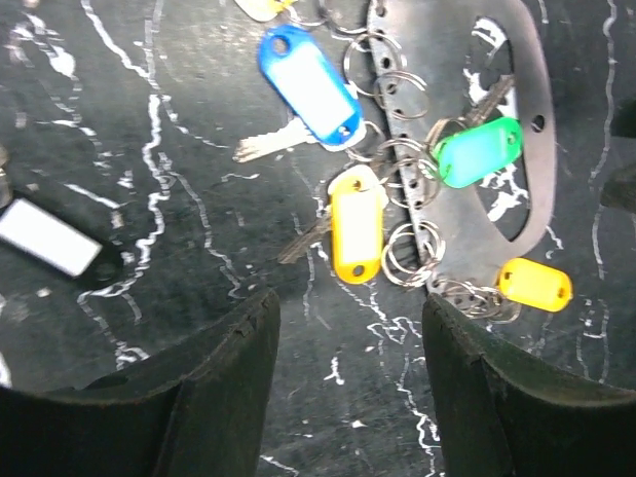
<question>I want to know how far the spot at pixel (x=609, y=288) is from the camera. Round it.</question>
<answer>Roughly 10 inches.</answer>
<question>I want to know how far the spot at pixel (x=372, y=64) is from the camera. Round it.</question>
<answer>Roughly 7 inches.</answer>
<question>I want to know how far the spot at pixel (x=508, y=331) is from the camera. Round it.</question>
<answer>Roughly 9 inches.</answer>
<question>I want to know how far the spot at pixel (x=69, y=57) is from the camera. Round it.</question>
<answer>Roughly 6 inches.</answer>
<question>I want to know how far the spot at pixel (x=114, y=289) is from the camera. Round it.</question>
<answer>Roughly 7 inches.</answer>
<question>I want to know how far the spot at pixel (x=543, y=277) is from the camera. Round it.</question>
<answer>Roughly 9 inches.</answer>
